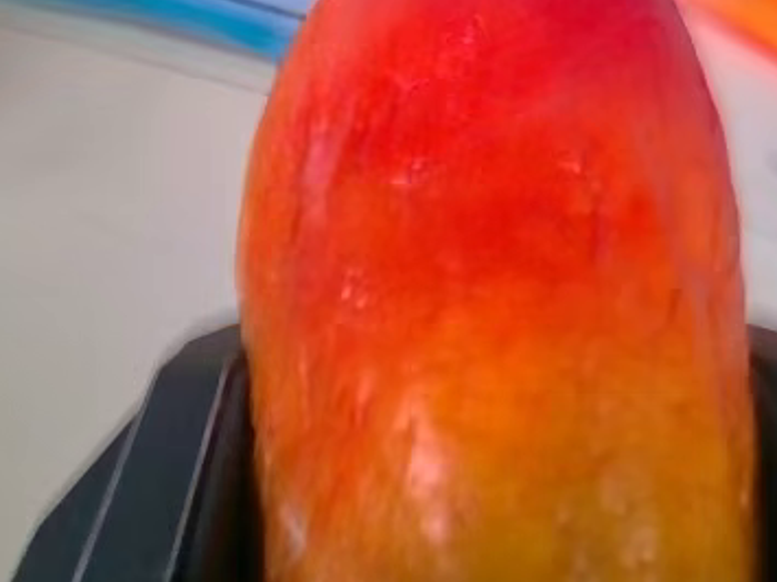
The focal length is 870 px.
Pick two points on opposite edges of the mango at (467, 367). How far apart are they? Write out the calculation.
True size ≈ 3.9 cm
Edge pixels: (250, 371), (746, 362)
Size in the image = sqrt((746 - 250)^2 + (371 - 362)^2) = 496 px
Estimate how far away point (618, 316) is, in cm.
6.0
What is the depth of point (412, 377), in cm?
5.9
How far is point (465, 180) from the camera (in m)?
0.06
